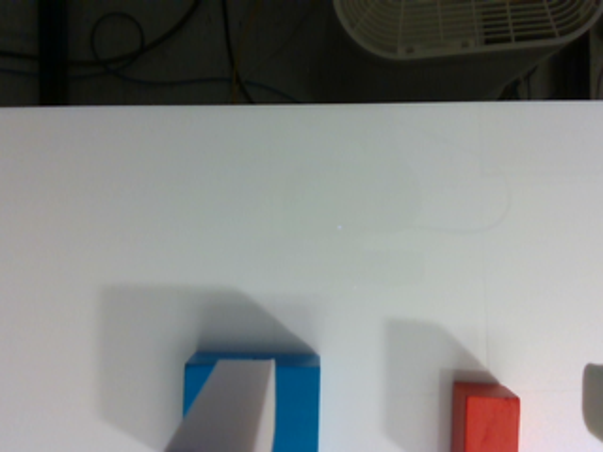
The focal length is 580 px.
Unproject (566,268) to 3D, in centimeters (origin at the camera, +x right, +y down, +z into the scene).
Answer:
(14.7, 2.4, 32.5)

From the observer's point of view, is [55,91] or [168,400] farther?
[55,91]

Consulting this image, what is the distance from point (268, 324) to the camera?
0.326 meters

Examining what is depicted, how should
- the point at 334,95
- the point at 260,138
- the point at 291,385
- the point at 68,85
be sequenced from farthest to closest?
the point at 68,85 → the point at 334,95 → the point at 260,138 → the point at 291,385

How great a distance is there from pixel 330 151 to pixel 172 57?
1018 millimetres

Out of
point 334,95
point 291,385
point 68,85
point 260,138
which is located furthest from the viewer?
point 68,85

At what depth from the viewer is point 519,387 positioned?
0.326 meters

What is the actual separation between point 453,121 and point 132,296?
8.05 inches

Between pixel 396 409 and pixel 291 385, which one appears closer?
pixel 291 385

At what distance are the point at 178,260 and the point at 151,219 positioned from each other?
28mm

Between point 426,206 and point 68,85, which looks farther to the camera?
point 68,85

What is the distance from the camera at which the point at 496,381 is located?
1.070 ft

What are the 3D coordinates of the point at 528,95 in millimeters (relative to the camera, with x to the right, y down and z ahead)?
(476, -274, 1229)

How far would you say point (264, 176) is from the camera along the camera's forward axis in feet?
1.066

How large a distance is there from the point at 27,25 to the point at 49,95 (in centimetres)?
16.2

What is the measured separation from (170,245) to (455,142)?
0.557 ft

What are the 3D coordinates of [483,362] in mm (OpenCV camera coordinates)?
(101, 77, 326)

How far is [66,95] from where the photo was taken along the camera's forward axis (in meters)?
1.244

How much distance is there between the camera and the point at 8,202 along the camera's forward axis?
32.5 cm

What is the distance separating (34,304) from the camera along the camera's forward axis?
32.6 centimetres

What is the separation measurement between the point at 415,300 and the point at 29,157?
0.756 feet

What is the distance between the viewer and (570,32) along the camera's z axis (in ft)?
2.687

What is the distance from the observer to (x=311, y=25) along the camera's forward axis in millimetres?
1242
